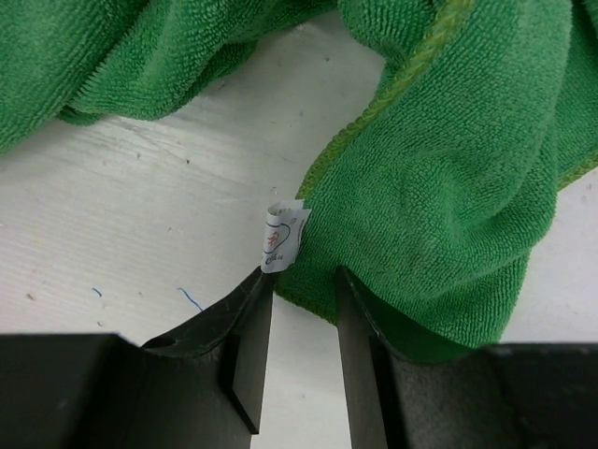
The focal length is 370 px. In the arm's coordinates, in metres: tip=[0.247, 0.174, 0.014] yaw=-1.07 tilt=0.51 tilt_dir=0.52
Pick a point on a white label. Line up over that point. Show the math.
White label: pixel (283, 234)
Where the gripper would land: (303, 274)
Offset right in the image ≈ -0.006 m
Offset up in the image ≈ 0.022 m
Image right, in the arm's axes = (cos(yaw), sin(yaw)) = (cos(-1.07), sin(-1.07)) = (0.480, -0.877)
Image up, in the arm's axes = (-sin(yaw), cos(yaw)) = (0.877, 0.480)
Move = offset right · image right + offset up · image up = -0.006 · (0.480, -0.877) + 0.022 · (0.877, 0.480) = (0.016, 0.016) m
Goal = tip + move = (0.247, 0.174) + (0.016, 0.016) = (0.263, 0.190) m
Length of the move = √(0.016² + 0.016²) = 0.023 m
Lined up to begin with (within 0.02 m)? 0.023 ≥ 0.02, so no
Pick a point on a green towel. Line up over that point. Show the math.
Green towel: pixel (448, 168)
Where the gripper would land: (303, 274)
Offset right in the image ≈ 0.045 m
Offset up in the image ≈ 0.047 m
Image right, in the arm's axes = (cos(yaw), sin(yaw)) = (cos(-1.07), sin(-1.07)) = (0.480, -0.877)
Image up, in the arm's axes = (-sin(yaw), cos(yaw)) = (0.877, 0.480)
Move = offset right · image right + offset up · image up = 0.045 · (0.480, -0.877) + 0.047 · (0.877, 0.480) = (0.063, -0.017) m
Goal = tip + move = (0.247, 0.174) + (0.063, -0.017) = (0.310, 0.157) m
Length of the move = √(0.063² + (-0.017)²) = 0.065 m
Lined up to begin with (within 0.02 m)? 0.065 ≥ 0.02, so no
